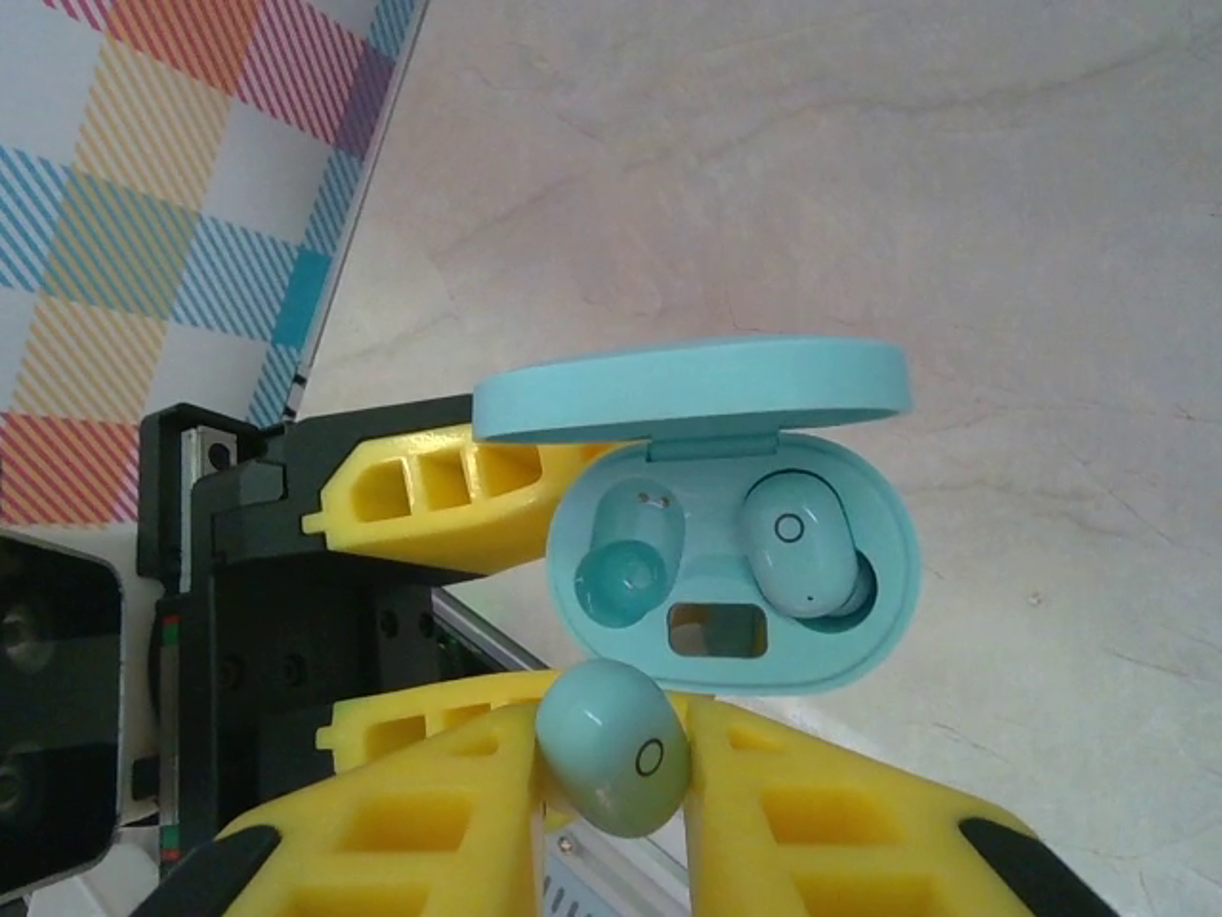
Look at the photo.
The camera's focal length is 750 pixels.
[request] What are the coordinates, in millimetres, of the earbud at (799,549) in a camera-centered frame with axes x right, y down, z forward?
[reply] (28, 12, 106)
